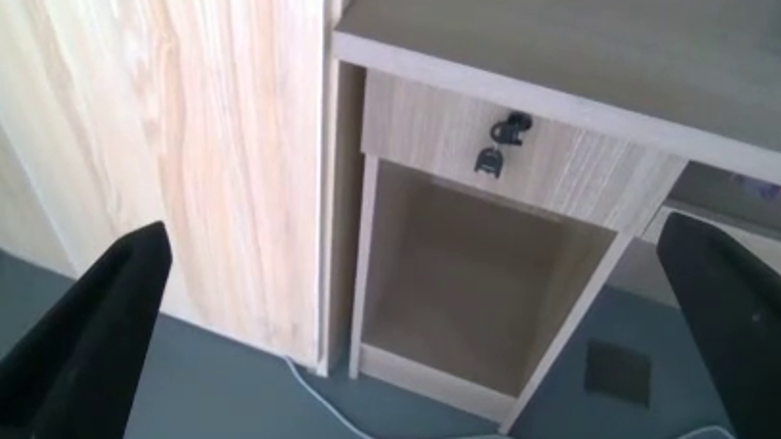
Can u tell how long the locked drawer at [526, 158] is
Give it in inches. Tell me briefly.
Answer: I'd say 10.8 inches.
